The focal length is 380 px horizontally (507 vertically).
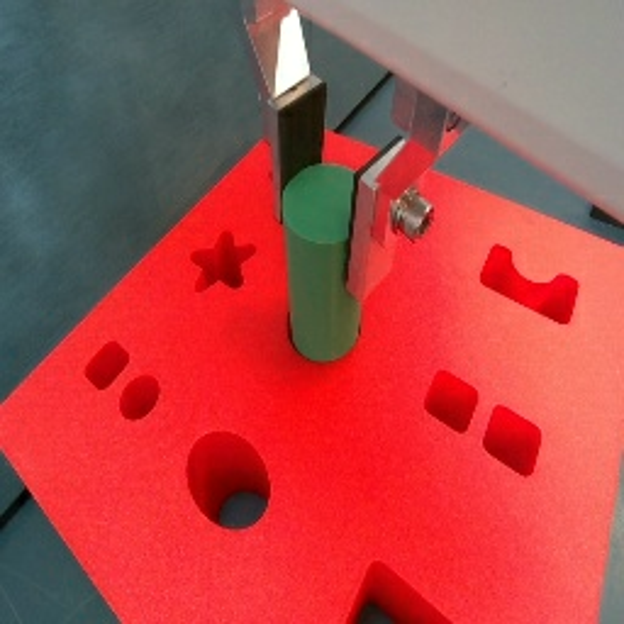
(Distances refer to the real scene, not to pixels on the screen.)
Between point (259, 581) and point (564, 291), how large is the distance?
175 mm

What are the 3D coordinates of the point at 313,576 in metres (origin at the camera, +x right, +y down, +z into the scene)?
(0.003, 0.067, 0.130)

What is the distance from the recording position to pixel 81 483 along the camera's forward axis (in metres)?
0.15

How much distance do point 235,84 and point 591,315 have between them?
26.0 cm

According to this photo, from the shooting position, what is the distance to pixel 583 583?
12.3cm

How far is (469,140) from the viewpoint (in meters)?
0.34

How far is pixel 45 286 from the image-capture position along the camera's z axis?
0.712 feet

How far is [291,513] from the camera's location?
5.58 inches

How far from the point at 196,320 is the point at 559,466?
0.16 metres

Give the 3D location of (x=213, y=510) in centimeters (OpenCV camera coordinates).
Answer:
(-4.4, 7.0, 18.2)

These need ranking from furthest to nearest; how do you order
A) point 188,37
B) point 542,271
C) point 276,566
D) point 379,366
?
point 188,37
point 542,271
point 379,366
point 276,566

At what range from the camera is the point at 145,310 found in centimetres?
19.8

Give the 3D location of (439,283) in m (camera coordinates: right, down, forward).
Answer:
(0.068, -0.012, 0.190)

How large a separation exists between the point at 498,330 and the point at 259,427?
0.368 feet

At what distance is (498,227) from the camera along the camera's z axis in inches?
8.17

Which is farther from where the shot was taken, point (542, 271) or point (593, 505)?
point (542, 271)

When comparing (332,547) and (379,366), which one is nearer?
(332,547)

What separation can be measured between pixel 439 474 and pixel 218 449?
93 millimetres

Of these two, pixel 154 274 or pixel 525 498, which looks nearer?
pixel 525 498

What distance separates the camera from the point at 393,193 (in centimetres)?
10.5

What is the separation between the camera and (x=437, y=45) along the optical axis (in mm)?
65

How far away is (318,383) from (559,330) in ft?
0.36

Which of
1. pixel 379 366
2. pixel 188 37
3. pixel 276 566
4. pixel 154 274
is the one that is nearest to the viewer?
pixel 276 566
